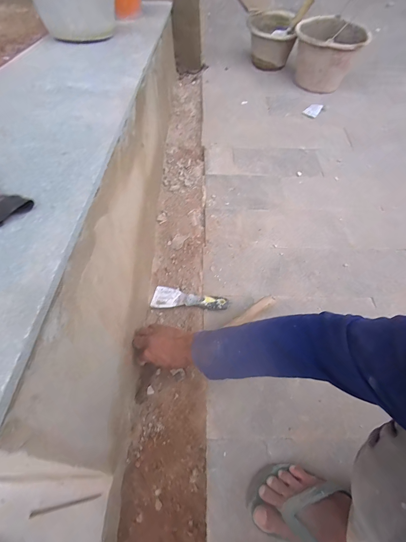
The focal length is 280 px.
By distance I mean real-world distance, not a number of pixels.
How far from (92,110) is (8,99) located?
0.515ft

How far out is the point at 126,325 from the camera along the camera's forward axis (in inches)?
20.00

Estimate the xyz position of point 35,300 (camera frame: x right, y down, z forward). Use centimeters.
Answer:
(-13.6, 2.4, 22.4)

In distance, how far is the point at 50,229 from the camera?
10.91 inches

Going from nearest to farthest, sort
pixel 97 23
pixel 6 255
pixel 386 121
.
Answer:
pixel 6 255 < pixel 97 23 < pixel 386 121

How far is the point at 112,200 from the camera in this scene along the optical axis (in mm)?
431

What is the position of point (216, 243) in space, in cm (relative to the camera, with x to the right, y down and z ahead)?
(3.7, -7.6, 76.8)

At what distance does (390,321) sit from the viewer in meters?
0.265

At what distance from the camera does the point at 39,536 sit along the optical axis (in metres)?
0.393

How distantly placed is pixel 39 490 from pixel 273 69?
164.4 centimetres

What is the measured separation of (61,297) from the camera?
0.905 feet

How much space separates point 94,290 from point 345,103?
4.339ft

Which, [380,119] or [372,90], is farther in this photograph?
[372,90]

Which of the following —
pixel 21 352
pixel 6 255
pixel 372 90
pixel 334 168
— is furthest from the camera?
pixel 372 90

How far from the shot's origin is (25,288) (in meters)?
0.229

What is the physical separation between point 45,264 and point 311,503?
518 millimetres

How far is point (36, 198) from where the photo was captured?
307mm

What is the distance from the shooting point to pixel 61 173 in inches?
13.22

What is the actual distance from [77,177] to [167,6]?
3.657 ft

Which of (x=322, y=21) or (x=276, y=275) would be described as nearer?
(x=276, y=275)

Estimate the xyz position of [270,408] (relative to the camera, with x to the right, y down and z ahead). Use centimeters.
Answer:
(13.5, 27.5, 55.1)

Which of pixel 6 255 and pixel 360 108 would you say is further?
pixel 360 108

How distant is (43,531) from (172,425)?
0.757ft
